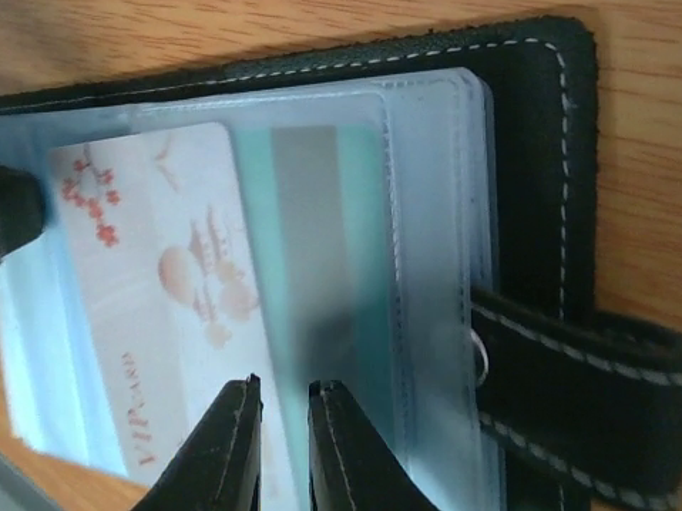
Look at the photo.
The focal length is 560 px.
Q: How much should the hand move in the plane normal to the approach direction to point right at the card holder at column 536, row 61?
A: right by 33 mm, then up by 58 mm
